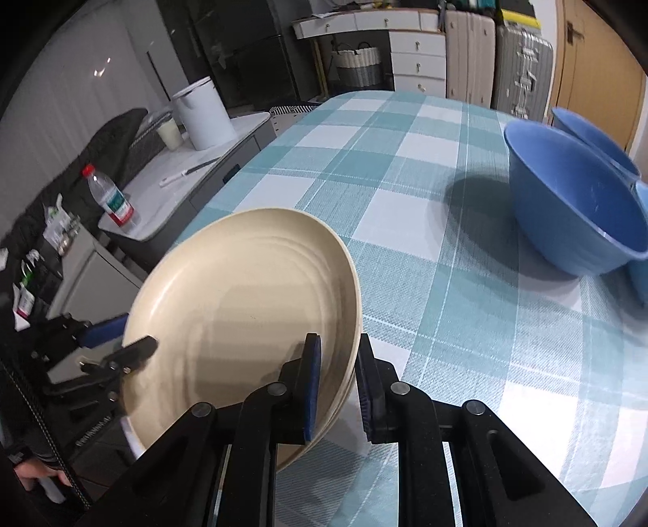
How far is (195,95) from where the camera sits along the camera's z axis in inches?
18.60

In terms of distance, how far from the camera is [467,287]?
0.17 metres

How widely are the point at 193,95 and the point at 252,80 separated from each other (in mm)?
1523

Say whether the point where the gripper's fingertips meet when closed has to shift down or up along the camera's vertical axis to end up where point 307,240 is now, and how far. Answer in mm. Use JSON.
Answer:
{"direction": "up", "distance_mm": 66}

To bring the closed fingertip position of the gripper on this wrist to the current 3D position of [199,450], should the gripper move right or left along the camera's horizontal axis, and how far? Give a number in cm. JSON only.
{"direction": "left", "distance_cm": 3.9}

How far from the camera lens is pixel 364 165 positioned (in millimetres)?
270

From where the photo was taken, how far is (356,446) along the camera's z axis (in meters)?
0.13

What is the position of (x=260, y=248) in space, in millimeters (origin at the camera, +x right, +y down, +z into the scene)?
(-60, -27, 191)

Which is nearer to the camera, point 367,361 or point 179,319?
point 367,361

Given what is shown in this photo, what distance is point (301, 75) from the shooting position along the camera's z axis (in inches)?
54.75

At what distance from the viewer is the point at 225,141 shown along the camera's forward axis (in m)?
0.62

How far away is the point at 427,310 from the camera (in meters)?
0.17

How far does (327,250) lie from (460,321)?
4.16 inches

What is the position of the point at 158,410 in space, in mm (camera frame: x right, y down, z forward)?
(-136, 99, 137)

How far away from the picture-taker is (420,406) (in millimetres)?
68

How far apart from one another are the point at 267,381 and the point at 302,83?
205.7 cm

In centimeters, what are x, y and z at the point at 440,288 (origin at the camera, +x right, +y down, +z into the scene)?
(7.9, 0.5, 17.5)

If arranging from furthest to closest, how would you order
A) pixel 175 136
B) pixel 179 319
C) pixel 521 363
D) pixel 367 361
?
pixel 175 136
pixel 179 319
pixel 521 363
pixel 367 361

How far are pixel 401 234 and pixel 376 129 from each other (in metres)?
0.22

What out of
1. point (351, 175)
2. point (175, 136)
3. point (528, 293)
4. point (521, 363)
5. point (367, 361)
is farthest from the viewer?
point (175, 136)

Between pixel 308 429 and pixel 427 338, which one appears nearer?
pixel 308 429

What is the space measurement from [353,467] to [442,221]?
209 mm

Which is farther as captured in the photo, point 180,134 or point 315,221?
point 180,134

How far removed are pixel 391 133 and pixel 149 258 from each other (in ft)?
2.08

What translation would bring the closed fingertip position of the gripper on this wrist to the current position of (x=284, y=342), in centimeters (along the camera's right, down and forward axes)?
(-3.3, 0.1, 2.2)

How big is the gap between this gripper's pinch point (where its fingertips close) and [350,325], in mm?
15

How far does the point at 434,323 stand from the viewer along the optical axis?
0.16m
